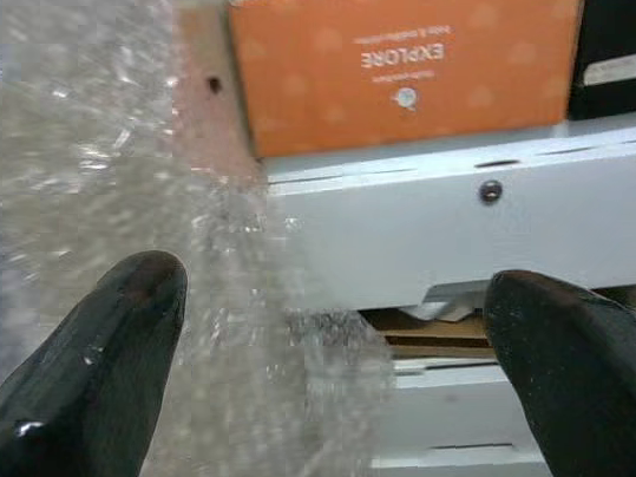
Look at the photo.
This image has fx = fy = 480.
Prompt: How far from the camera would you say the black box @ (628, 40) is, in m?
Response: roughly 0.396 m

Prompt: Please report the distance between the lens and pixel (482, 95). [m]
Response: roughly 0.419 m

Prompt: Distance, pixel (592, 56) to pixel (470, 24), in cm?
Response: roughly 10.8 cm

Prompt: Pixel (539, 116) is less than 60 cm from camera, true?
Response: yes

